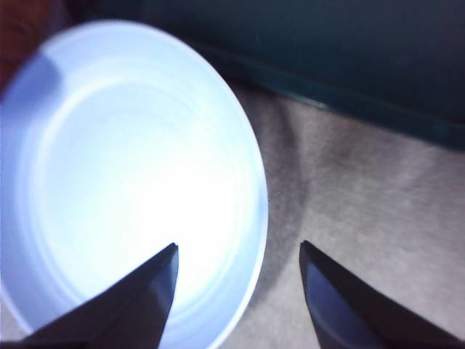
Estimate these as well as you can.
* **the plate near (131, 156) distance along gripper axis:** 10 cm
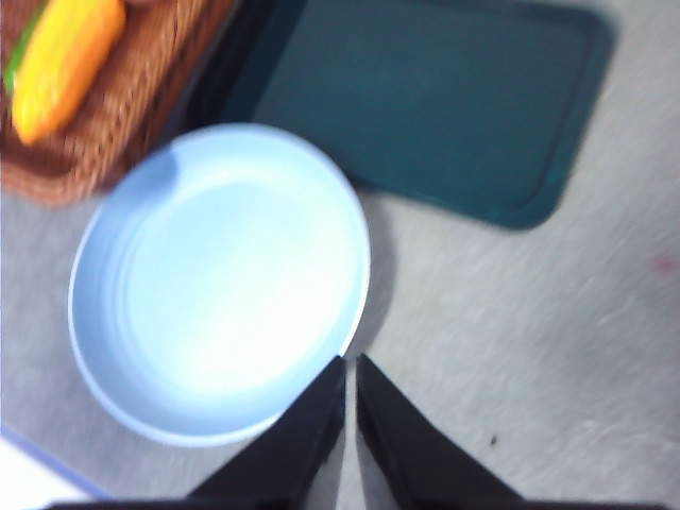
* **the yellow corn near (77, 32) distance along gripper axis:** 29 cm
